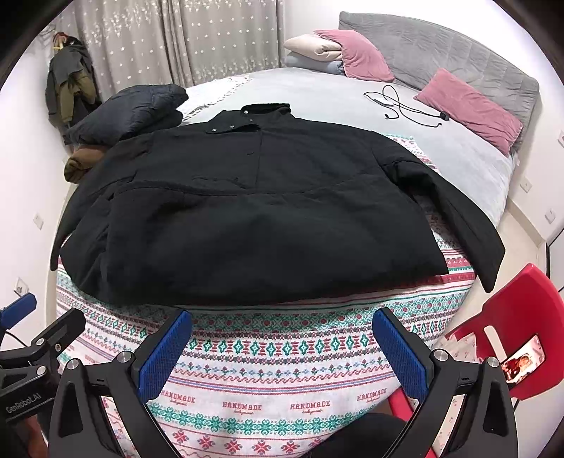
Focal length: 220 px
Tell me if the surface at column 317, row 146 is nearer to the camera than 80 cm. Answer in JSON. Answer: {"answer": true}
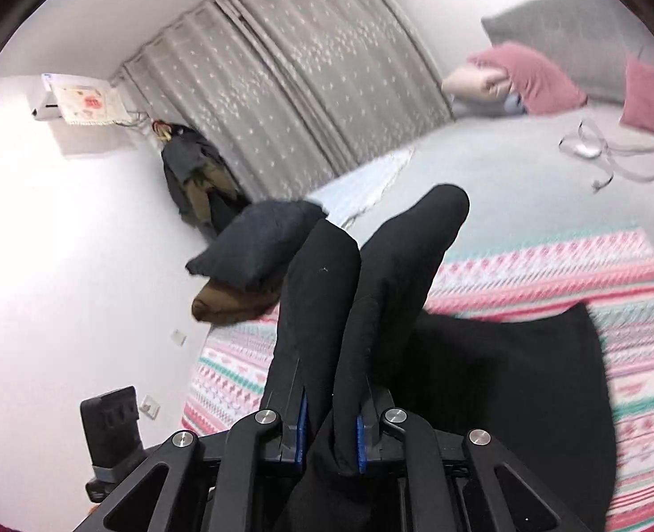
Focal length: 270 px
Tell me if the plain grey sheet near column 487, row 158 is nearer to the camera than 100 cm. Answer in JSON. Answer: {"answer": true}
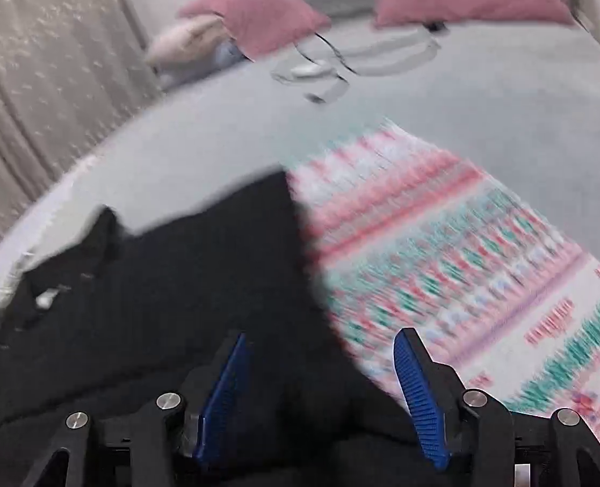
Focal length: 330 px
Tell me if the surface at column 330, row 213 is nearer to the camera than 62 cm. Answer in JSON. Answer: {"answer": true}
